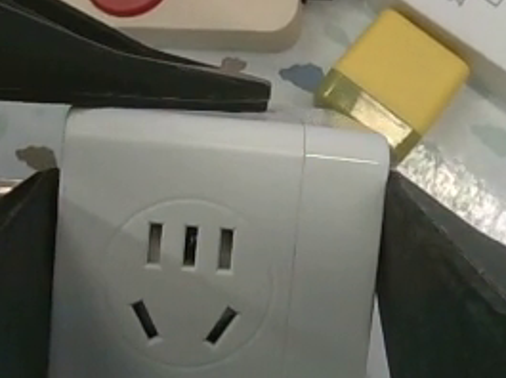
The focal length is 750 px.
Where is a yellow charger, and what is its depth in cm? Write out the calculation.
Pixel: (398, 77)
Opposite edges: (347, 51), (439, 118)
Size in the image = sqrt((439 - 347)^2 + (118 - 51)^2) = 114 px
Real size: about 4.0 cm
Distance = focal length * real size / size in the image = 750 * 4.0 / 114 = 26.3 cm
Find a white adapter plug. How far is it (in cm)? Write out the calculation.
Pixel: (220, 235)
Opposite edges: (56, 262), (373, 284)
Size in the image = sqrt((373 - 56)^2 + (284 - 262)^2) = 318 px
Real size: about 5.6 cm
Distance = focal length * real size / size in the image = 750 * 5.6 / 318 = 13.2 cm
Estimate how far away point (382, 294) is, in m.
0.138
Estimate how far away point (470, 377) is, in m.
0.089
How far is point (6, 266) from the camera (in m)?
0.107
